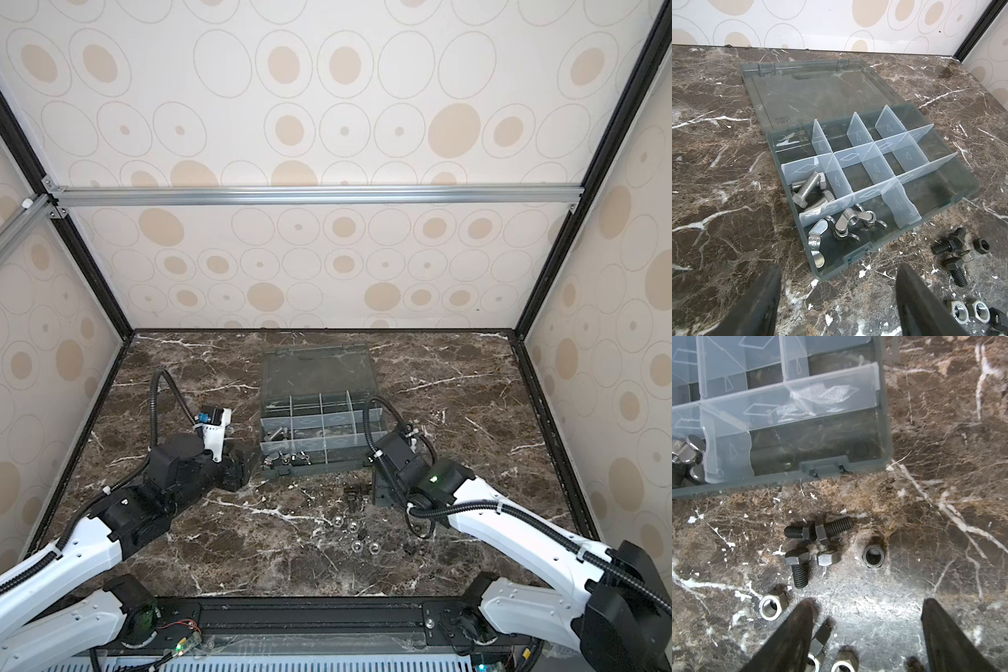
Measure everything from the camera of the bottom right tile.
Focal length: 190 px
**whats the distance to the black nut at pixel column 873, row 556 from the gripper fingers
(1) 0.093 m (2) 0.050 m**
(1) 0.093 m

